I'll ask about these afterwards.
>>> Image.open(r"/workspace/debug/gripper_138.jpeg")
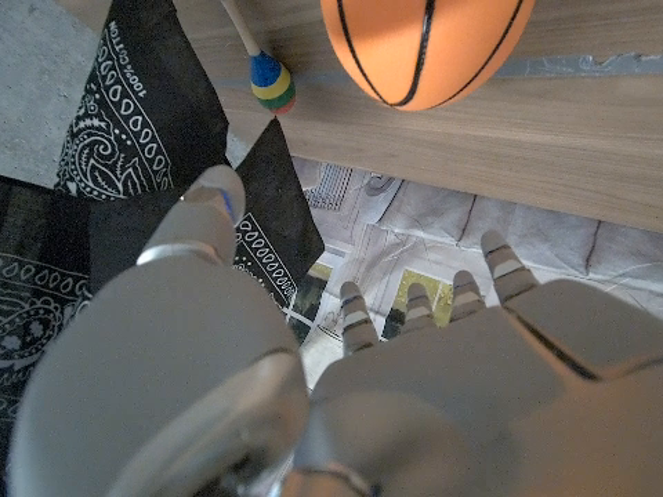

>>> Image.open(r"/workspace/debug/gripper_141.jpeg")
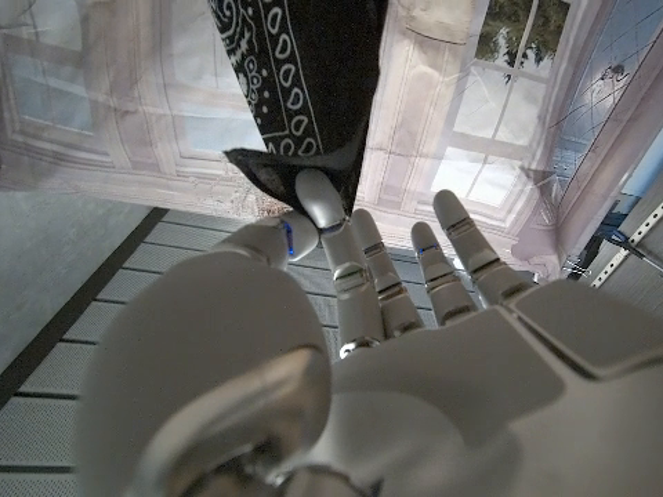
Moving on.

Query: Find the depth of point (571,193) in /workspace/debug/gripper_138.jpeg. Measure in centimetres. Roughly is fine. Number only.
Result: 37
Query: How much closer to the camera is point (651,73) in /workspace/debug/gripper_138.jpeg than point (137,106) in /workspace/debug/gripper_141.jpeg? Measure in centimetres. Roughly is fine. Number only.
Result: 46
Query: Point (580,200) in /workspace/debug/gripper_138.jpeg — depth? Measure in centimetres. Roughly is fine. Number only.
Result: 37
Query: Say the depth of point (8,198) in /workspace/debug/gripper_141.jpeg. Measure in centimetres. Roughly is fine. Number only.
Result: 108
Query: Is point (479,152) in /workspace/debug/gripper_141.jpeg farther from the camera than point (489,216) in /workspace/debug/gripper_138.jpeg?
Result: Yes.
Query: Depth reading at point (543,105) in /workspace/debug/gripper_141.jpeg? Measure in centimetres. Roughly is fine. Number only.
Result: 58
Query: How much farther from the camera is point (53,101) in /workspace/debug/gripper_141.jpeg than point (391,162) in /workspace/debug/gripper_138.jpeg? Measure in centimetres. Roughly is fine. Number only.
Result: 13
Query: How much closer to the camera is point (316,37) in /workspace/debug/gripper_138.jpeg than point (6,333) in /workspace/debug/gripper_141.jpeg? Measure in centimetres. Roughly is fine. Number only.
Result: 77
